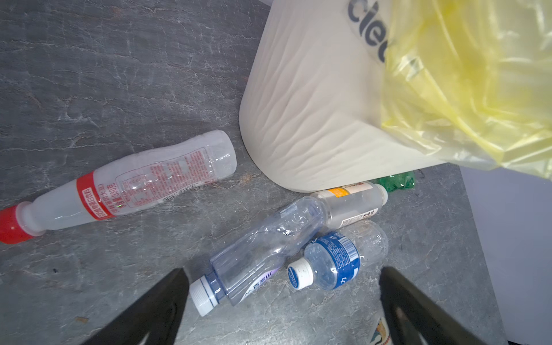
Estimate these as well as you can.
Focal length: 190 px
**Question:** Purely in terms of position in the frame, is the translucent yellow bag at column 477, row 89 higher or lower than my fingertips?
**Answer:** Higher.

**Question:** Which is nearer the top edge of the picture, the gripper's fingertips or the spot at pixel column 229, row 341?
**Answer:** The gripper's fingertips.

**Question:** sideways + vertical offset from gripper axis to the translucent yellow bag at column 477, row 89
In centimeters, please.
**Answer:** 8.6 cm to the right, then 7.9 cm up.

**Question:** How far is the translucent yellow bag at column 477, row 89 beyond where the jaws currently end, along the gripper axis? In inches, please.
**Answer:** 1.0 in.

